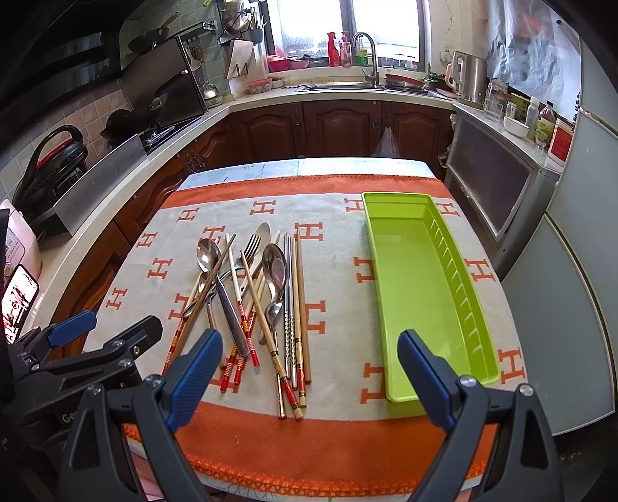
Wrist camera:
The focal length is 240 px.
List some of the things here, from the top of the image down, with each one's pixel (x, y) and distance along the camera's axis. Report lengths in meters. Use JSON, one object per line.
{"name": "metal fork", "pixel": [251, 249], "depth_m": 0.347}
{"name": "metal spoon", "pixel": [208, 252], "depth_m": 0.335}
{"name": "metal spoon", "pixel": [274, 267], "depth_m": 0.304}
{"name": "green plastic tray", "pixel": [424, 285], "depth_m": 0.285}
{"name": "wooden chopstick", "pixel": [178, 344], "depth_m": 0.257}
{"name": "wooden chopstick", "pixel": [240, 365], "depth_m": 0.237}
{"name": "wooden chopstick", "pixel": [299, 368], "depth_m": 0.230}
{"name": "wooden chopstick", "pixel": [297, 412], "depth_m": 0.197}
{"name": "orange and white tablecloth", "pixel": [350, 440], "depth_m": 0.178}

